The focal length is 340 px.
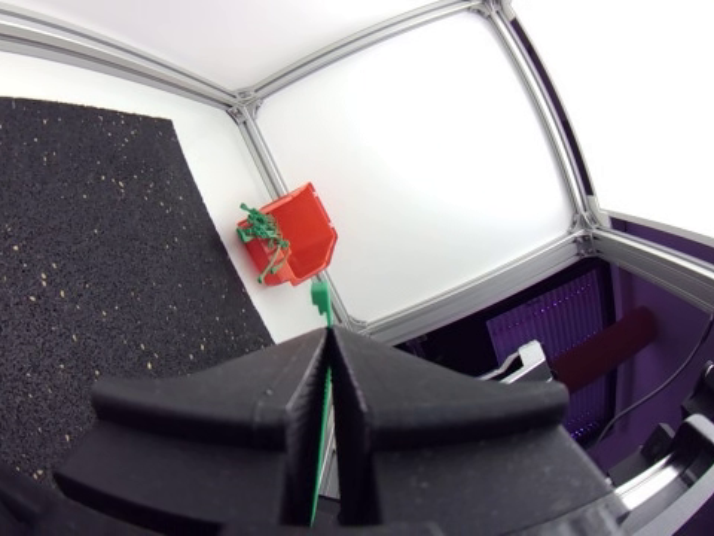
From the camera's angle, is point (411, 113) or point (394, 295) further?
point (394, 295)

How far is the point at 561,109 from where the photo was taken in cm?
72.6

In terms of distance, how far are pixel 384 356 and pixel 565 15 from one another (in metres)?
0.805

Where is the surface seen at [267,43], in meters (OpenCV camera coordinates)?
(-0.184, -0.476, 0.586)

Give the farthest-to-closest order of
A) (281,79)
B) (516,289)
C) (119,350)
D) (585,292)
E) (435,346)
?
(585,292), (435,346), (516,289), (281,79), (119,350)

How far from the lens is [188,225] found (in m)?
0.423

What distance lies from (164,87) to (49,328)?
0.486 metres

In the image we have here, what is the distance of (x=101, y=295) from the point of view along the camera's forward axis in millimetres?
245

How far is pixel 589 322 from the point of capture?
256.4cm

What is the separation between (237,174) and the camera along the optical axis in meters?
0.679

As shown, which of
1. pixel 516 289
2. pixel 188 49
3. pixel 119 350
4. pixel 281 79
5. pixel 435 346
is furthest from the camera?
pixel 435 346

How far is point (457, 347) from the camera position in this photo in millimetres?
2150

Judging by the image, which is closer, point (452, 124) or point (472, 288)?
point (452, 124)

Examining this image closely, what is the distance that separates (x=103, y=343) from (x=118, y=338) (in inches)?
0.75

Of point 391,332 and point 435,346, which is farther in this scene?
point 435,346

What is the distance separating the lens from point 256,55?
61.5 centimetres

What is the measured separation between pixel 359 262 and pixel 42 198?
2.491ft

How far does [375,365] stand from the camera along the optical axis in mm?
68

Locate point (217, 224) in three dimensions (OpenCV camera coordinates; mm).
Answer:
(-231, -72, 526)

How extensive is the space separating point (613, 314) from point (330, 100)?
3108 mm

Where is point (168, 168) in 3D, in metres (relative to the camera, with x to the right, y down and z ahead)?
(-0.269, -0.140, 0.415)

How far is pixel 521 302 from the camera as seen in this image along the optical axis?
254.7 centimetres

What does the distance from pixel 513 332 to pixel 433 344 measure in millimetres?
956
